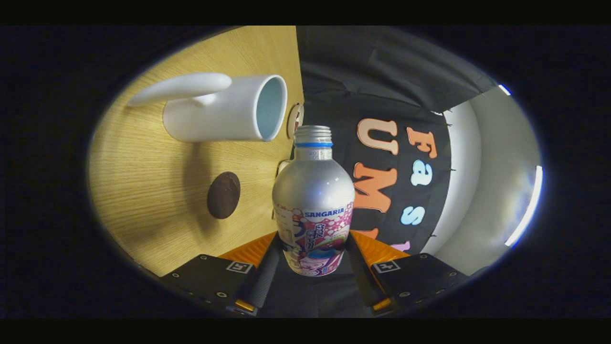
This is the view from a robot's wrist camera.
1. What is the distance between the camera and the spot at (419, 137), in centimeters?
78.0 centimeters.
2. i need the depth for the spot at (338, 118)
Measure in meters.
0.786 meters.
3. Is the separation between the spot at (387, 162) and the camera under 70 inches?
Yes.
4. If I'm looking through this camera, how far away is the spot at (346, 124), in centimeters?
78.9 centimeters.
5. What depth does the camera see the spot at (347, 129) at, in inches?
31.2 inches.
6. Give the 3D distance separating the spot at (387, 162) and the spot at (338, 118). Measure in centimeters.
39.6 centimeters.
